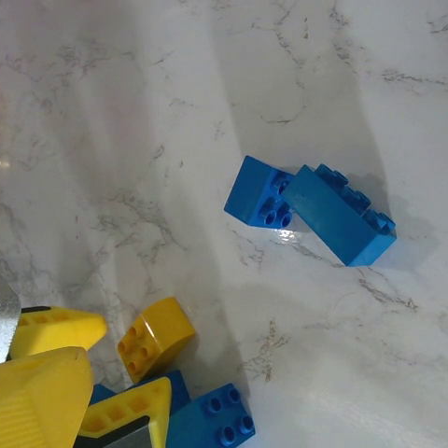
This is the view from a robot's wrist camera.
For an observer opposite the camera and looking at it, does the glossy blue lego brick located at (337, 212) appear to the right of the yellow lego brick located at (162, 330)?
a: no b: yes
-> a
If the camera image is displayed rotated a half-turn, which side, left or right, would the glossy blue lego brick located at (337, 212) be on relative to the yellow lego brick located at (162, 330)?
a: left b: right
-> a
